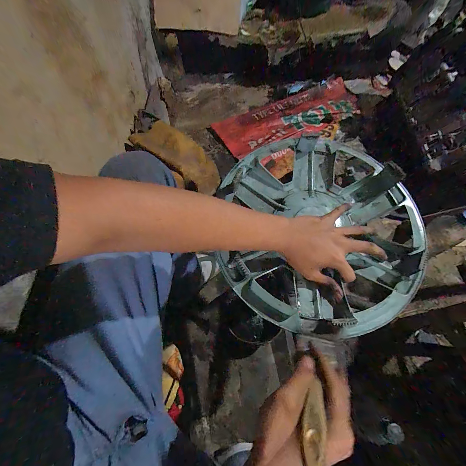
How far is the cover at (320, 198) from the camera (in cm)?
38.8
